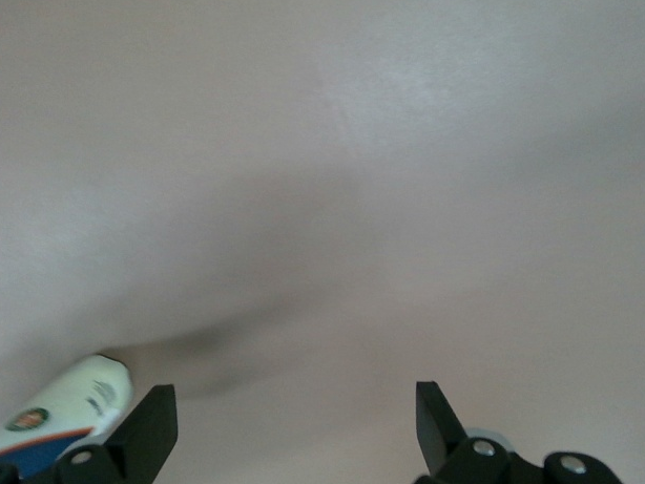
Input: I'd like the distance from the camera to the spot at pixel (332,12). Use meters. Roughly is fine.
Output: 0.37
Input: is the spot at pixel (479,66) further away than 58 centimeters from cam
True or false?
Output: false
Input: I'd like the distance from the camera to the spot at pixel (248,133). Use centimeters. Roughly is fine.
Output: 40
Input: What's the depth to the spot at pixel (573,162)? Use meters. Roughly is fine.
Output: 0.40
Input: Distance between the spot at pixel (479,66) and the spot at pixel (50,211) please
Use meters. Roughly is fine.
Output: 0.45
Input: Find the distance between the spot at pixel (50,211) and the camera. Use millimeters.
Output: 420
